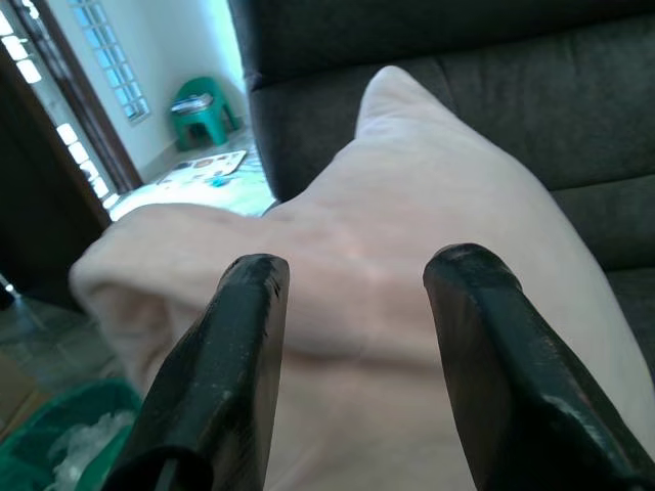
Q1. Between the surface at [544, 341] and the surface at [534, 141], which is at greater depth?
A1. The surface at [534, 141]

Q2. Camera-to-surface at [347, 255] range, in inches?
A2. Around 6.4 inches

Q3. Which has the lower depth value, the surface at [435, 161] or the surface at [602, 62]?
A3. The surface at [435, 161]

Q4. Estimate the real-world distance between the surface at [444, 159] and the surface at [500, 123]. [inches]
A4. Around 11.7 inches

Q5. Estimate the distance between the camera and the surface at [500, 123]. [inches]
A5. Around 20.4 inches

